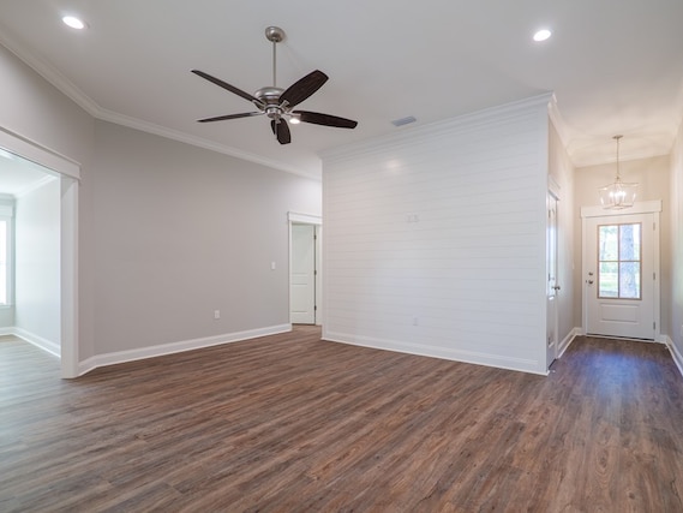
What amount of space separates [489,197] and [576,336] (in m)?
3.65

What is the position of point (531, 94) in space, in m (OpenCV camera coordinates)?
(2.12, -1.81, 3.95)

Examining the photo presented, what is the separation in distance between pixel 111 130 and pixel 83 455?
12.7 feet

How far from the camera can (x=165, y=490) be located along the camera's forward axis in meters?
2.09

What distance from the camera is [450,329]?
4734 mm

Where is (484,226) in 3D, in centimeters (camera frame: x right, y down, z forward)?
(181, -38, 448)

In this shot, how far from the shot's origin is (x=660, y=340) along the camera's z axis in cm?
573

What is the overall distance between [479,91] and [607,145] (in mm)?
3013

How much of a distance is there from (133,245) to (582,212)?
7307 mm

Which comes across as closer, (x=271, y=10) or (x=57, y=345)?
(x=271, y=10)

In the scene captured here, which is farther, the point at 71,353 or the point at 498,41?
the point at 71,353

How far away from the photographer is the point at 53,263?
5.64m

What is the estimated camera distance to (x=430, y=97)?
4.11 m

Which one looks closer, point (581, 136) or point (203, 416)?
point (203, 416)

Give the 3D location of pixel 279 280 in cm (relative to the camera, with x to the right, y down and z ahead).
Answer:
(-113, 44, 669)

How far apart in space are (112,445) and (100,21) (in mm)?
3212

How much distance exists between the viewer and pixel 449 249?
15.7 feet

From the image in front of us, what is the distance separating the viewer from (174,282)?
17.3ft

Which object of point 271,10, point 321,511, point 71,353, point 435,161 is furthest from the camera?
point 435,161

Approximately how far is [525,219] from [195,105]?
4.14 meters

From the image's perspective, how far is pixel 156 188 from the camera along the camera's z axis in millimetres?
5138

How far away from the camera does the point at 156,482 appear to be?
85.4 inches

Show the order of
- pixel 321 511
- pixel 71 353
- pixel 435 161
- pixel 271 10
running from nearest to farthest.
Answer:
pixel 321 511 < pixel 271 10 < pixel 71 353 < pixel 435 161
